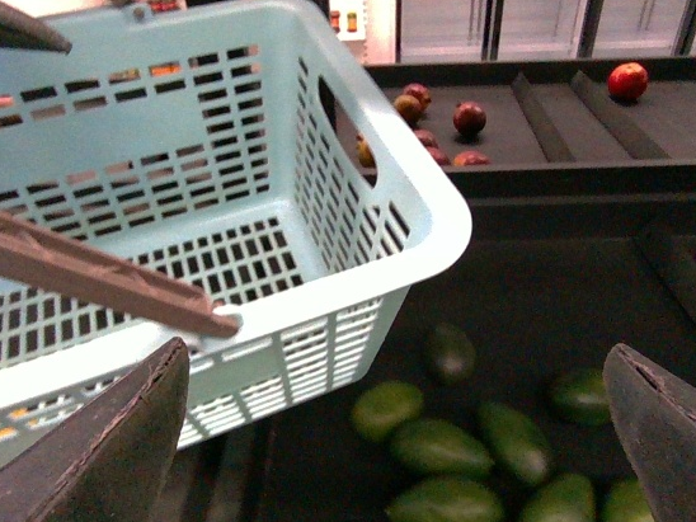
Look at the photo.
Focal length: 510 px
Query: Is the gripper currently to the right of the basket @ column 239, row 175, so that it must move left? Answer yes or no.
Result: yes
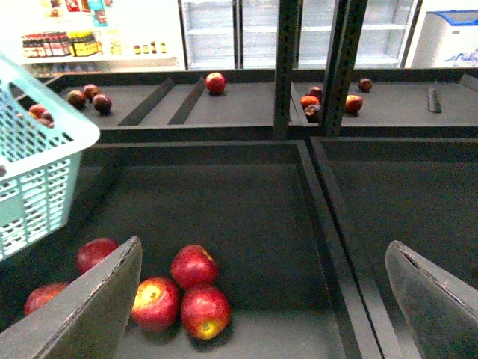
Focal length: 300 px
Query: Is the gripper currently to the right of the basket @ column 36, row 173, so that it must move left? Answer yes or no.
Result: yes
